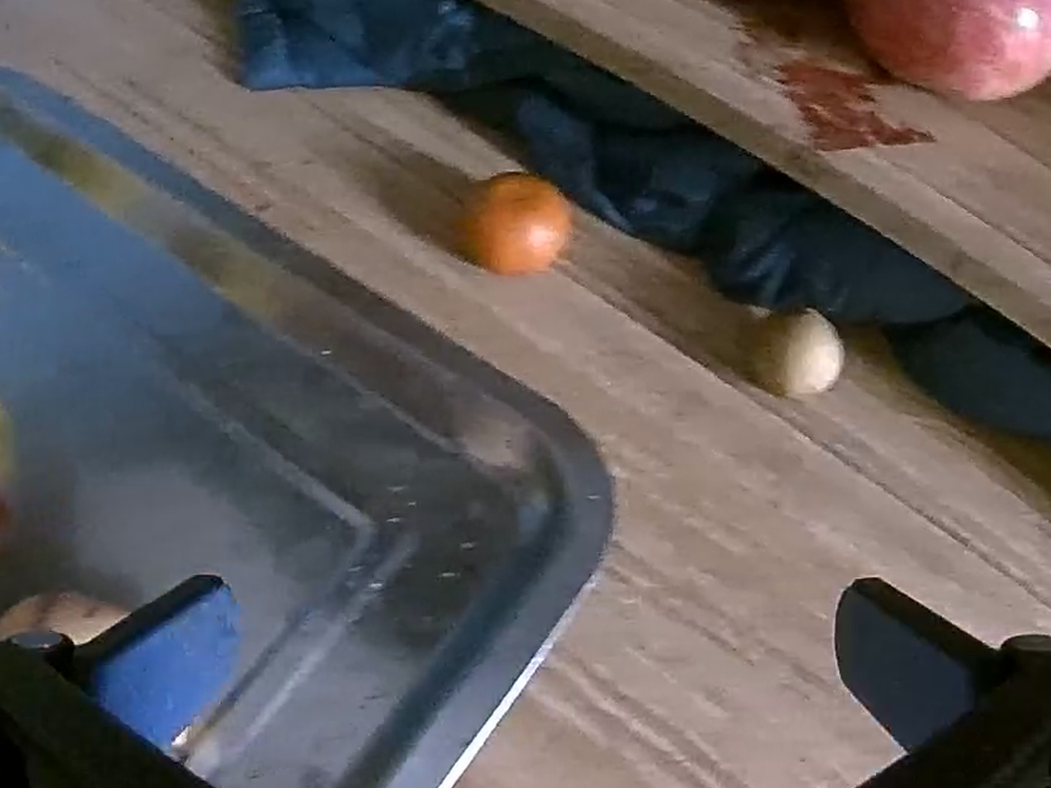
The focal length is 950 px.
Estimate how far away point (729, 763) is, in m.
0.210
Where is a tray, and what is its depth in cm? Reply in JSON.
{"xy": [401, 503], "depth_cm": 24.1}
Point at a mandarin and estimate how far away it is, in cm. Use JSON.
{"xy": [517, 223], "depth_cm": 27.2}
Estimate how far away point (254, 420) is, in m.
0.249
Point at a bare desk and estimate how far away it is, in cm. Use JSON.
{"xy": [718, 630], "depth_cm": 23.0}
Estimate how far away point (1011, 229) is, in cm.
23.2
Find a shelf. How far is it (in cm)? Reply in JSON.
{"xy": [1035, 249], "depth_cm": 22.8}
